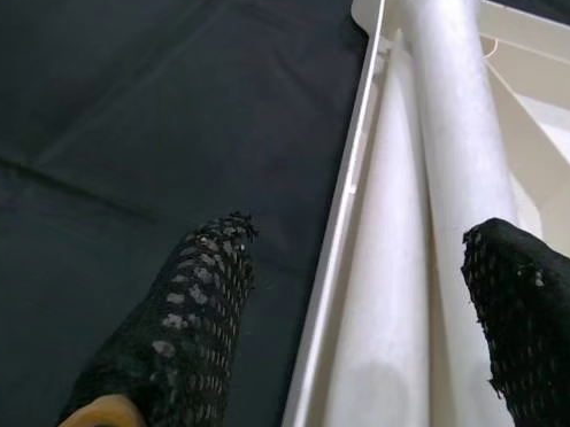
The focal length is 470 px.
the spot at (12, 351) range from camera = 177 mm
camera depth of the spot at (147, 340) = 63 mm
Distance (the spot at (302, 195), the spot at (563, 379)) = 180 mm
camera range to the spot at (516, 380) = 74 mm
